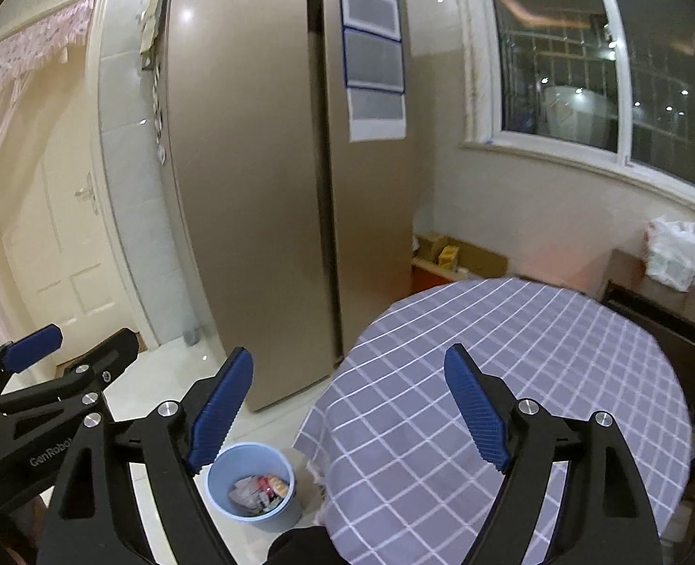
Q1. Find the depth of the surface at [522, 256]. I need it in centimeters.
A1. 123.2

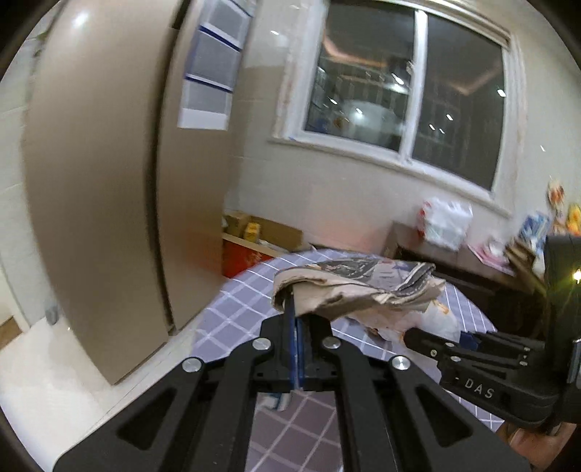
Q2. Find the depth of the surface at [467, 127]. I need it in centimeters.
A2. 89.4

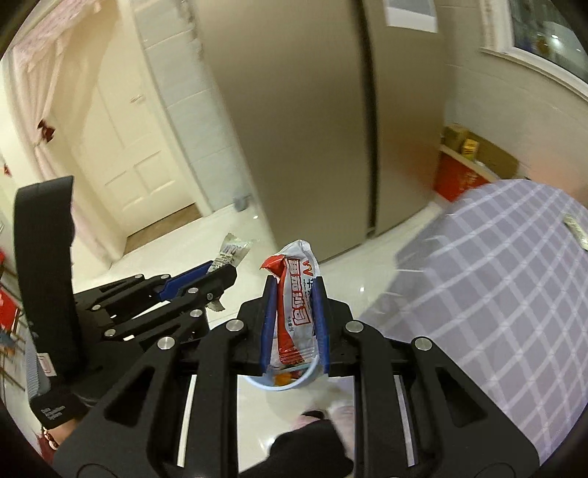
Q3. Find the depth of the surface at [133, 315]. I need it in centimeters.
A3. 12.0

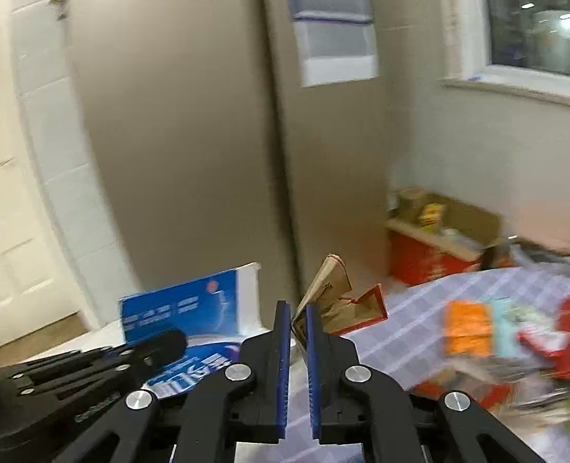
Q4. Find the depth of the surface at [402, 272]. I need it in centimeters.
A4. 141.2

